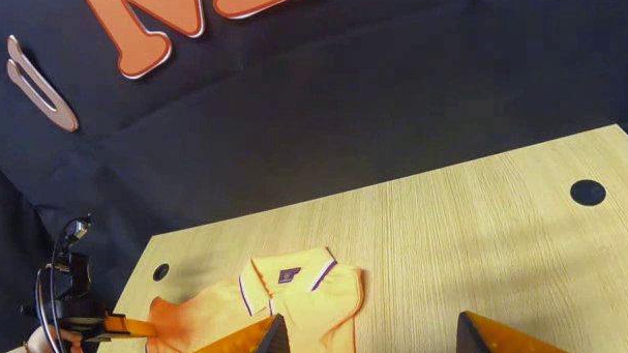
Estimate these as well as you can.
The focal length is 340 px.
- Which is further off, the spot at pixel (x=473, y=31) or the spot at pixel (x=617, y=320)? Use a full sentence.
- In this photo, of the spot at pixel (x=473, y=31) and the spot at pixel (x=617, y=320), the more distant one is the spot at pixel (x=473, y=31).
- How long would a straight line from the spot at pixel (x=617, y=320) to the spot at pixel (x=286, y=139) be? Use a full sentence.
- Measured in 3D, the distance from the spot at pixel (x=617, y=320) to the spot at pixel (x=286, y=139) is 54.1 cm.
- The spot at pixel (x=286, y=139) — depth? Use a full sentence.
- By my estimate, the spot at pixel (x=286, y=139) is 53.5 cm from the camera.
